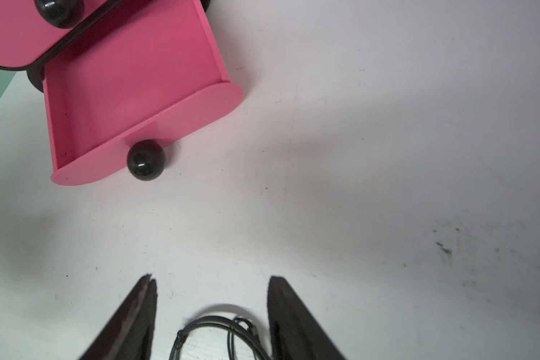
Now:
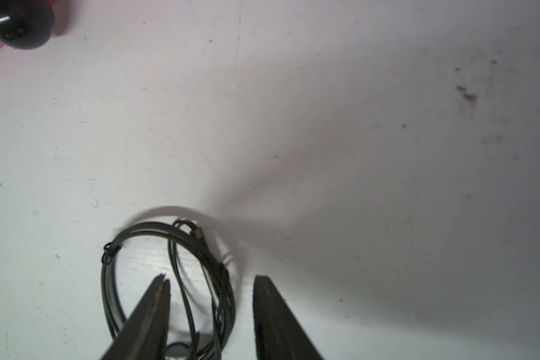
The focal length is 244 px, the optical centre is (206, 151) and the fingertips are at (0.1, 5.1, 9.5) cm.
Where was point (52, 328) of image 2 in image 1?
out of view
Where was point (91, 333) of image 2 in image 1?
out of view
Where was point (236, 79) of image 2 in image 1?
[283, 215]
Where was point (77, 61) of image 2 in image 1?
[172, 186]
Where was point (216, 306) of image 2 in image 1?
out of view
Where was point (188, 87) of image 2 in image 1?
[250, 216]
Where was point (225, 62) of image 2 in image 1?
[276, 202]
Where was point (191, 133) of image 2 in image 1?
[250, 248]
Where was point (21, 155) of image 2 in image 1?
[118, 247]
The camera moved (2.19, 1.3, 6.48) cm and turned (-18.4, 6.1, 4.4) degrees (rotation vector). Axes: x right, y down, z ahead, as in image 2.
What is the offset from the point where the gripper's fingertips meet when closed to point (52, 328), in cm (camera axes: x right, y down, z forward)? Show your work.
Same point in image 1: out of view, so can't triangulate
Estimated depth ≈ 16.2 cm
Right of the camera ≈ -10.3 cm
Down from the camera ≈ 11.1 cm
Offset = (right, down, depth) - fingertips = (-10.3, 11.1, 16.2) - (0.1, 5.1, 9.5) = (-10.4, 6.0, 6.7) cm
Between the fingers? no
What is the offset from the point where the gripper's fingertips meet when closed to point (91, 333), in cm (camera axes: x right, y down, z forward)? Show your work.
Same point in image 1: out of view, so can't triangulate
Estimated depth ≈ 15.2 cm
Right of the camera ≈ -7.2 cm
Down from the camera ≈ 10.7 cm
Offset = (right, down, depth) - fingertips = (-7.2, 10.7, 15.2) - (0.1, 5.1, 9.5) = (-7.3, 5.6, 5.7) cm
Between the fingers? no
